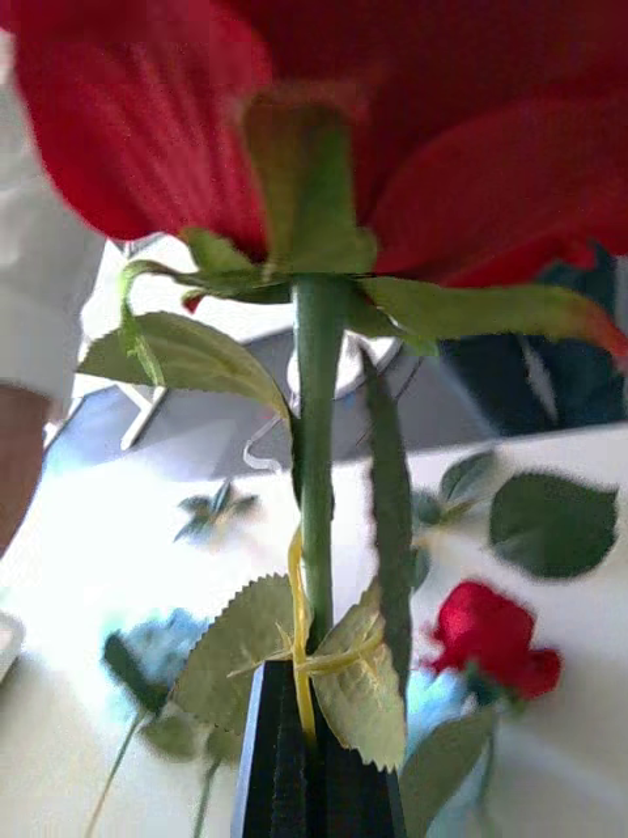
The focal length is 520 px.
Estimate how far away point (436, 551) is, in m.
0.46
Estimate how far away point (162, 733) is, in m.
0.41
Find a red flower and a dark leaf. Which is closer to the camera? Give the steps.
Red flower: pixel (478, 623), depth: about 32.6 cm
Dark leaf: pixel (465, 478), depth: about 48.3 cm
Compare the depths: 32.6 < 48.3
Closer: red flower
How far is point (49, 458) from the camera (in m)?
3.30
